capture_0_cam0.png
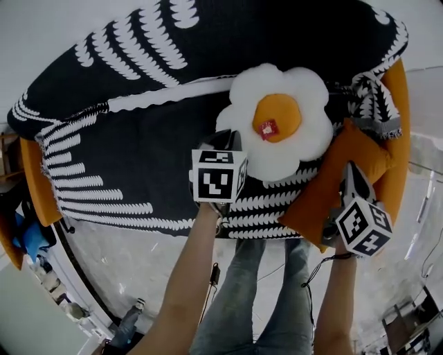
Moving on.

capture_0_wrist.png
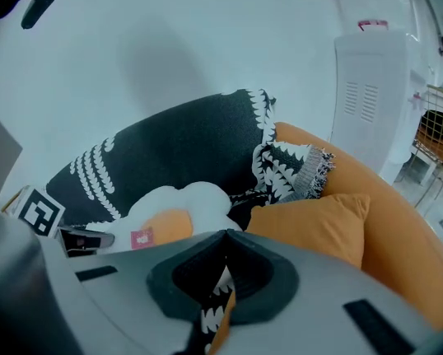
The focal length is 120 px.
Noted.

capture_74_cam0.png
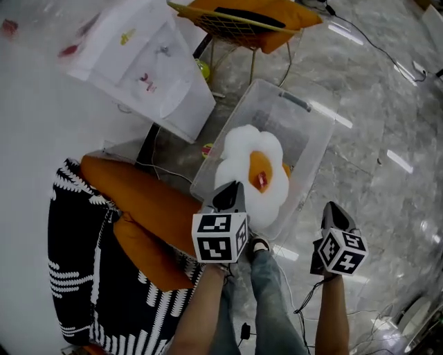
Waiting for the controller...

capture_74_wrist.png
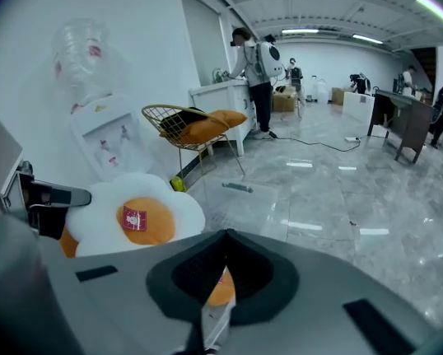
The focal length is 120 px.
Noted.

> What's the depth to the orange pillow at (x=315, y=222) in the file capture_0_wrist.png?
around 110 millimeters
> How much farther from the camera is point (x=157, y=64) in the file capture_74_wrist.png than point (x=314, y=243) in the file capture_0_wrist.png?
645 millimeters
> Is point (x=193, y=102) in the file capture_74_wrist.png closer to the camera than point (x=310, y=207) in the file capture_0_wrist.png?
no
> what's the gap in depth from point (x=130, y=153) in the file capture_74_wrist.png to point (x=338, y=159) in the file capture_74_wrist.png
around 396 millimeters
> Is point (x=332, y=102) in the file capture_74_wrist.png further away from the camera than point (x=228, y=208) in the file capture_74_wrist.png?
yes
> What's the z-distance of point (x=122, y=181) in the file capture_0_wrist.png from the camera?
around 335 millimeters
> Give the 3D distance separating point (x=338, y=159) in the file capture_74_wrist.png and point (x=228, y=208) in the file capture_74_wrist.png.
around 1213 millimeters
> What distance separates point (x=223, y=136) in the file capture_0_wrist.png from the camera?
around 303 millimeters
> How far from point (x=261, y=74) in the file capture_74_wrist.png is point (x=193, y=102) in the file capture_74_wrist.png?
around 860 millimeters
